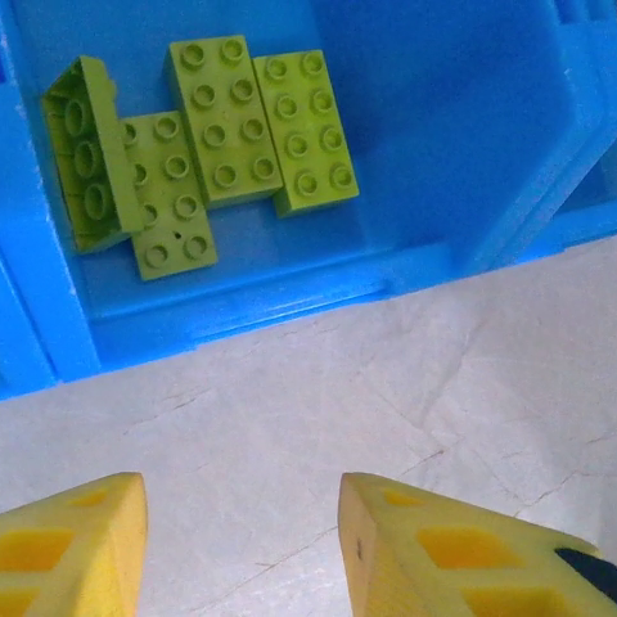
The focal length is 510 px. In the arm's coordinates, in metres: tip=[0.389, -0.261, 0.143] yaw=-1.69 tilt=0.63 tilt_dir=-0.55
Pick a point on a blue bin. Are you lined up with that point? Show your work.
Blue bin: pixel (27, 321)
Spot straight below the gripper: (156, 428)
Offset right in the picture ~ -0.042 m
Offset up in the picture ~ 0.036 m
Picture right, in the arm's axes = (cos(yaw), sin(yaw)) = (cos(-1.69), sin(-1.69)) = (-0.119, -0.993)
Picture up, in the arm's axes = (-sin(yaw), cos(yaw)) = (0.993, -0.119)
Move = offset right * picture right + offset up * picture up = -0.042 * (-0.119, -0.993) + 0.036 * (0.993, -0.119) = (0.041, 0.037) m
Target = tip + move = (0.389, -0.261) + (0.041, 0.037) = (0.430, -0.224) m
Length of the move = sqrt(0.041**2 + 0.037**2) = 0.055 m
Lined up (within 0.02 m)? 0.055 >= 0.02, so no
